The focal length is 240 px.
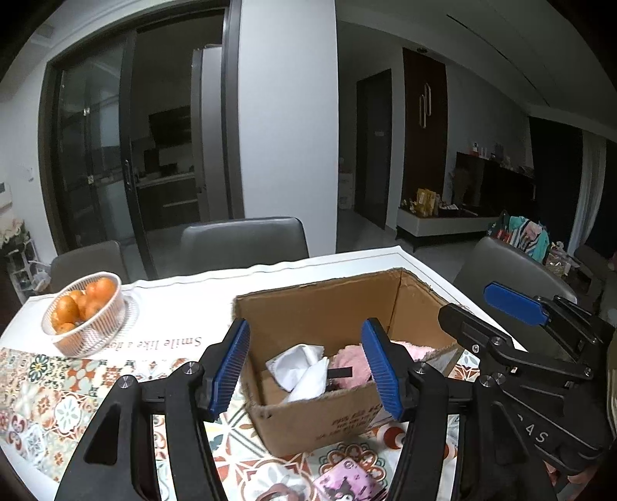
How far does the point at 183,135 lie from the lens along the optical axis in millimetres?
2637

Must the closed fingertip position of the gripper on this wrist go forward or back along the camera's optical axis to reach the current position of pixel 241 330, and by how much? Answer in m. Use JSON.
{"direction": "back", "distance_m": 0.023}

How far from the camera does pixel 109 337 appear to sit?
0.346 m

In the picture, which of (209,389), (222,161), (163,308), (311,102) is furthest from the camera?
(222,161)

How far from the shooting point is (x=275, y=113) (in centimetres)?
111.8

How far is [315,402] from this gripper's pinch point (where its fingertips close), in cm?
6.8

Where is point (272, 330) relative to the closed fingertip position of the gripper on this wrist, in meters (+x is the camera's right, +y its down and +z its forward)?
(-0.042, 0.051, 0.160)

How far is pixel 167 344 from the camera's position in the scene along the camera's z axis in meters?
0.367

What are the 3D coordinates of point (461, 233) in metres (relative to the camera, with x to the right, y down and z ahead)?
(1.957, -0.363, 2.511)

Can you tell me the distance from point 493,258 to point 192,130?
167.7 centimetres

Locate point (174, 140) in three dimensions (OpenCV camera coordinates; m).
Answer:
(-1.843, -1.704, 2.642)

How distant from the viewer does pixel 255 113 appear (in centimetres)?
109.2

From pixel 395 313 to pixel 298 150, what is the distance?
1.176 metres

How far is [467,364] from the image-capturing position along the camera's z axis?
0.309 metres

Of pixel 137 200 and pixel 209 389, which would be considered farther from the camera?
pixel 137 200

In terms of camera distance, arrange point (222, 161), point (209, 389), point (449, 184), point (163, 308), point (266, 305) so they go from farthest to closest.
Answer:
point (449, 184) → point (222, 161) → point (163, 308) → point (266, 305) → point (209, 389)

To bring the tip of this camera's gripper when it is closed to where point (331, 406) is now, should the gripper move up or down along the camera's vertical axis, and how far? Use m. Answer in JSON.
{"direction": "down", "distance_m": 0.076}

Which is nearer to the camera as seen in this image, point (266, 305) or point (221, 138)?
point (266, 305)

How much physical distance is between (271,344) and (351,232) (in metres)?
2.641

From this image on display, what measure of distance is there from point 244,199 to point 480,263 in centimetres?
120.1

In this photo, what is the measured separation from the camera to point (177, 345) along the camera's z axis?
369 mm

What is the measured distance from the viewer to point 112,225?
121.7 cm

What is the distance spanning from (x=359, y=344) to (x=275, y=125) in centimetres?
122.1

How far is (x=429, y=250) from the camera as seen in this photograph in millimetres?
2323

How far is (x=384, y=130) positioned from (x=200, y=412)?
308.4 centimetres

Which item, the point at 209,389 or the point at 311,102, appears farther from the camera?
the point at 311,102

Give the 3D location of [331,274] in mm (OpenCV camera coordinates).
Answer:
(62, 31, 584)
